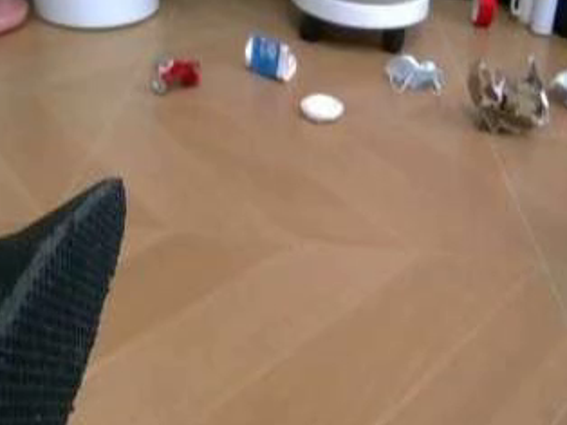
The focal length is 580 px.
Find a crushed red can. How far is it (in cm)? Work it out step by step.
Position in the image: (170, 73)
Edges: (154, 75), (199, 75)
Span in the image = 199 − 154 = 45 px
Real span ≈ 10.5 cm
Depth = focal length × real span ÷ span in the image = 580 × 10.5 ÷ 45 = 135.3 cm
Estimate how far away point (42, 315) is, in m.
0.08
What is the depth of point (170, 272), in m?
0.88
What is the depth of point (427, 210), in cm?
105.7
